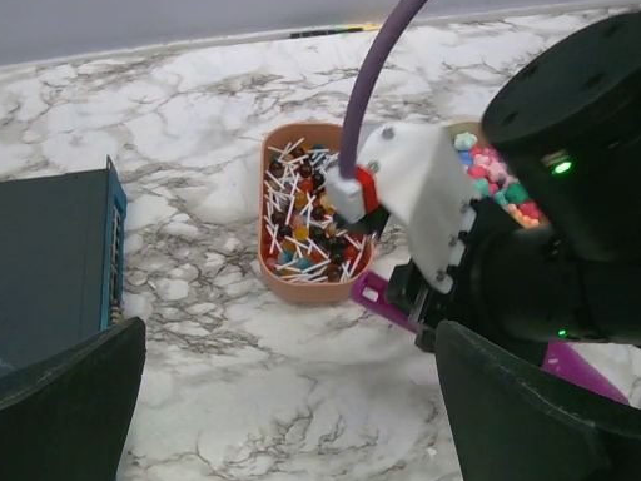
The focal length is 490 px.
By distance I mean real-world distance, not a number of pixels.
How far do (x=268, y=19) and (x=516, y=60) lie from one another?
1.076 feet

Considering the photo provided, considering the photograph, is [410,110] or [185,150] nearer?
[185,150]

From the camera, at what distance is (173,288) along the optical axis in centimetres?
45.3

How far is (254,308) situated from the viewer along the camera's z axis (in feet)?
1.460

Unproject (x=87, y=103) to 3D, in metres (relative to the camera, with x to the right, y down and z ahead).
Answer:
(-0.276, -0.162, 0.582)

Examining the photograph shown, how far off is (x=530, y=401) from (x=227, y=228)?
0.429 meters

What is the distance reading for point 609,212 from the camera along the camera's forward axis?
15.8cm

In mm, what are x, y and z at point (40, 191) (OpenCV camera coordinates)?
(-261, -46, 453)

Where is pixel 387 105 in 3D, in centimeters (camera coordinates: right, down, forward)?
(7.9, -15.9, 59.5)

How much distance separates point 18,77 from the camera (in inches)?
23.70

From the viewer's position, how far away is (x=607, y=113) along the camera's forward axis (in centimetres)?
14.1

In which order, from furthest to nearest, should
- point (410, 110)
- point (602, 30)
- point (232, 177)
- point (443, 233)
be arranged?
1. point (410, 110)
2. point (232, 177)
3. point (443, 233)
4. point (602, 30)

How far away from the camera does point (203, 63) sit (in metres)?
0.627

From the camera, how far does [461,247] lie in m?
0.250

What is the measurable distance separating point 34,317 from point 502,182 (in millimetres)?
453

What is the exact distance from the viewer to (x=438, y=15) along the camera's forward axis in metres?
0.699

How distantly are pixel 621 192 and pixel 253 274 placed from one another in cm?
35.1

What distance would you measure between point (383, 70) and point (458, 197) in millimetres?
427

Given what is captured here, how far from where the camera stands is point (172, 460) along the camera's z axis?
1.219 ft

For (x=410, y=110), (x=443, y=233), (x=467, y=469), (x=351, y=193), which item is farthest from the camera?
(x=410, y=110)

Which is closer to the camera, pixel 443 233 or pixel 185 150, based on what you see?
pixel 443 233

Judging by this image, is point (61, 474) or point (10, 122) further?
point (10, 122)

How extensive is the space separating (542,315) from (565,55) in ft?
0.357
